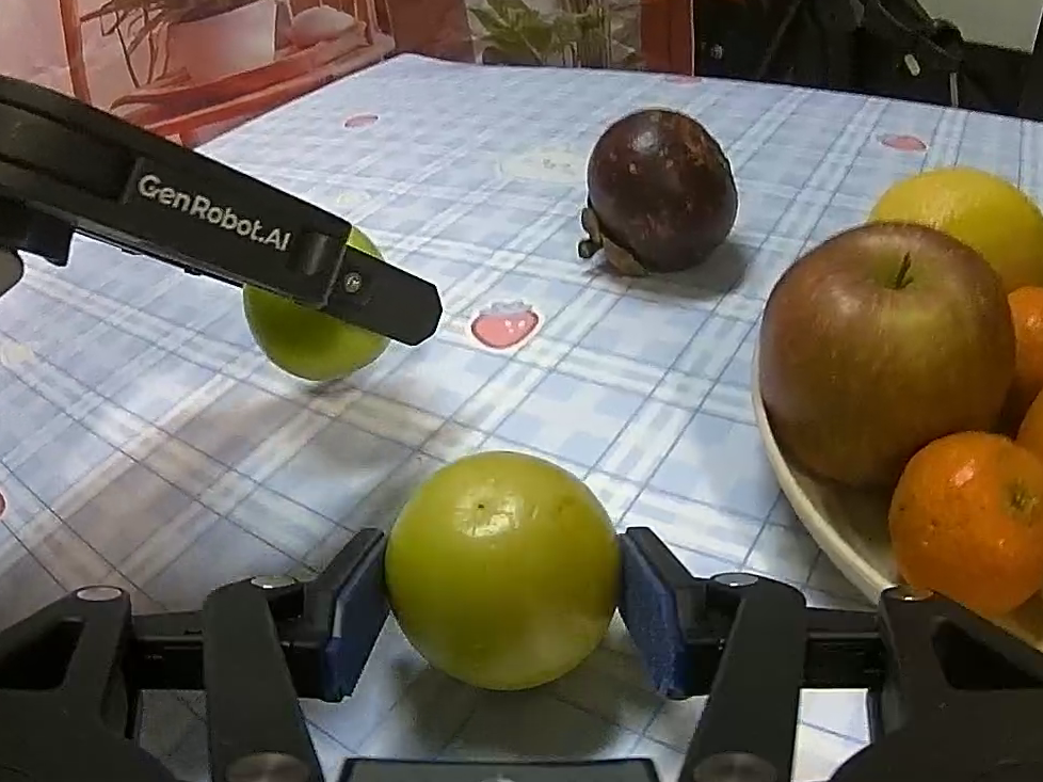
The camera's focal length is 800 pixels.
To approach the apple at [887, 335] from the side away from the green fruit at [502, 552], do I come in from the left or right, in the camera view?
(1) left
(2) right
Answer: 2
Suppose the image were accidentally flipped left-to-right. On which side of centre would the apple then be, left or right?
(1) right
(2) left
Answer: 2
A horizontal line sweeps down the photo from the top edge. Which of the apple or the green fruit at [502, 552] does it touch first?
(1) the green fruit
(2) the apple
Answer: 2
